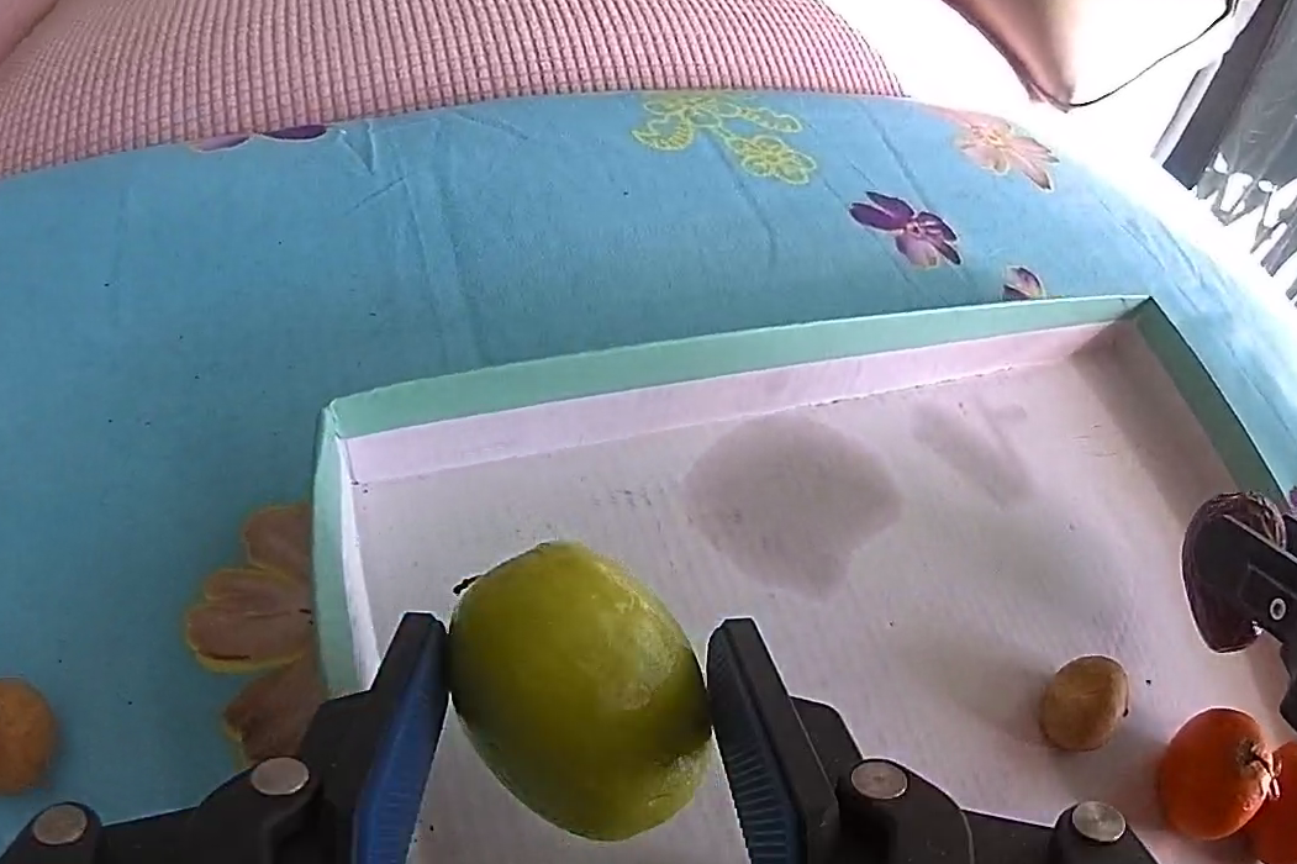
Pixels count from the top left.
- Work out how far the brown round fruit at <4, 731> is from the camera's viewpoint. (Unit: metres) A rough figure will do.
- 0.12 metres
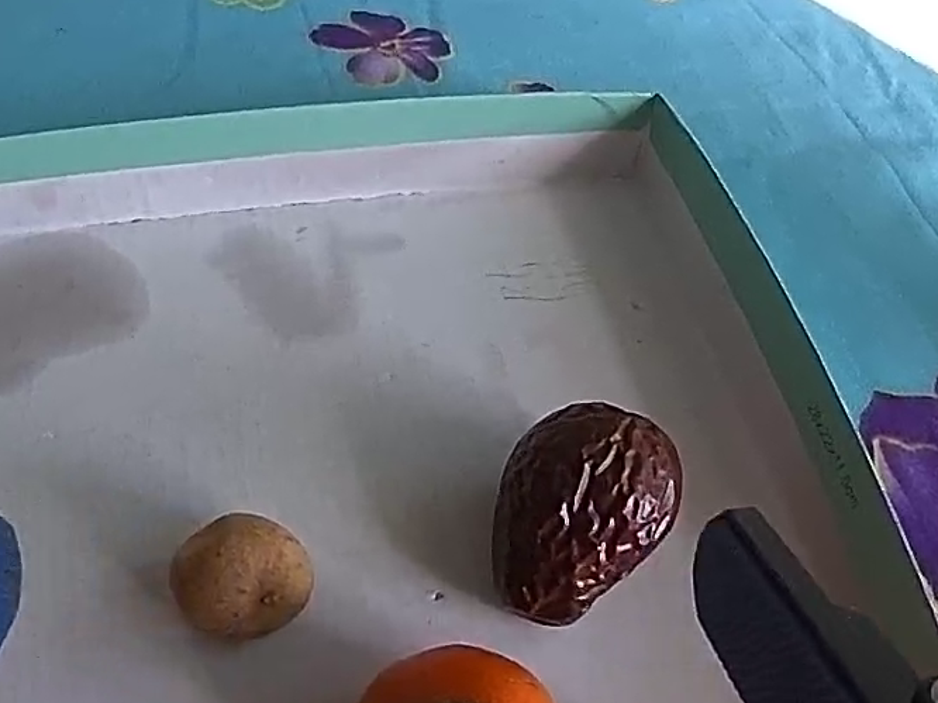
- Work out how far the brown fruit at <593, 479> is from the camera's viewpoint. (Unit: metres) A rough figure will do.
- 0.15 metres
